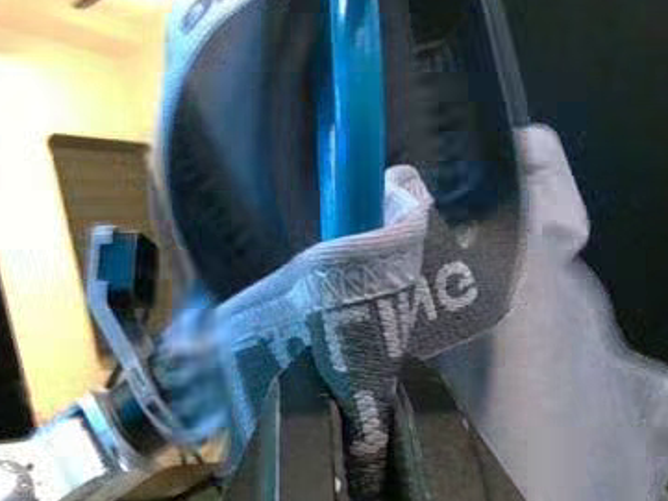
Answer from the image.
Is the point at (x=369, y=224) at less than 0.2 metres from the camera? Yes.
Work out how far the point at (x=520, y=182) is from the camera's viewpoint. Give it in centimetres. Around 12.7 centimetres.
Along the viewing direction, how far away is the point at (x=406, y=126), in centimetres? Around 12.8 centimetres.
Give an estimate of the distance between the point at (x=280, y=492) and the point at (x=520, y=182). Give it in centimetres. Around 7.5 centimetres.
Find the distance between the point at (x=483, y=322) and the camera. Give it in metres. Around 0.114 metres.
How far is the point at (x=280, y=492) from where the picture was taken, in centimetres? Around 7.1 centimetres.
